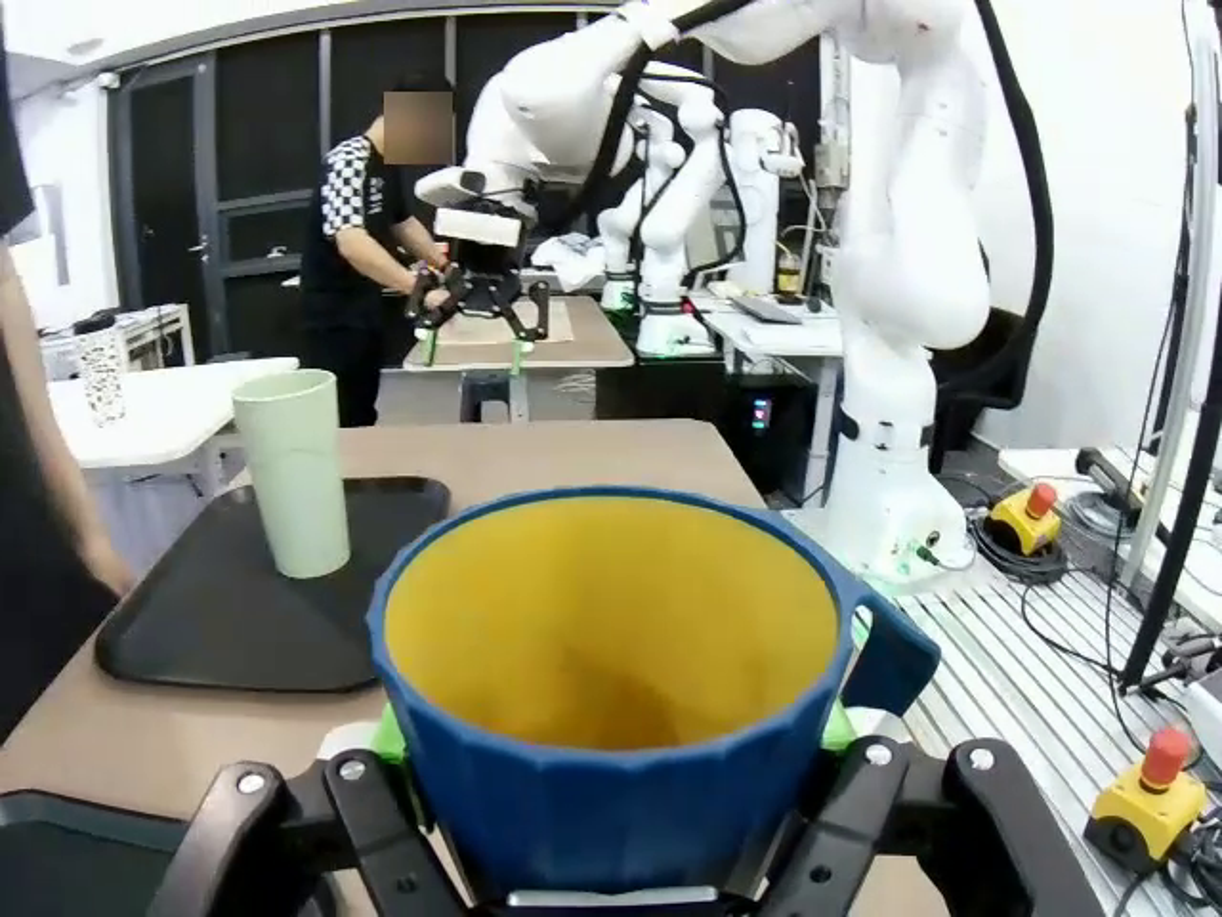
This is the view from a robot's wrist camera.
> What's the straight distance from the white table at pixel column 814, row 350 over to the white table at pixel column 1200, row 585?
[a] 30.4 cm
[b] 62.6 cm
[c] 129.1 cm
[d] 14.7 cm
[c]
